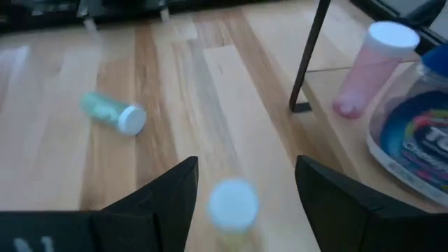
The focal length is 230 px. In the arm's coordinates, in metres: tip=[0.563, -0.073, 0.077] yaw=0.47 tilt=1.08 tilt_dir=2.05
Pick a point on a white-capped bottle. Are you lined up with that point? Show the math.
White-capped bottle: pixel (232, 205)
Going straight down, the gripper lands at: (248, 182)
Error right in the picture ≈ -0.009 m
Error up in the picture ≈ -0.012 m
Picture right, in the arm's axes = (cos(yaw), sin(yaw)) = (cos(0.47), sin(0.47)) = (0.892, 0.453)
Picture up, in the arm's axes = (-sin(yaw), cos(yaw)) = (-0.453, 0.892)
Move = error right * picture right + error up * picture up = -0.009 * (0.892, 0.453) + (-0.012) * (-0.453, 0.892) = (-0.003, -0.015) m
Target = tip + move = (0.563, -0.073) + (-0.003, -0.015) = (0.560, -0.088) m
Distance to move = sqrt((-0.003)^2 + (-0.015)^2) = 0.015 m
Lined up (within 0.02 m)? 0.015 < 0.02, so yes
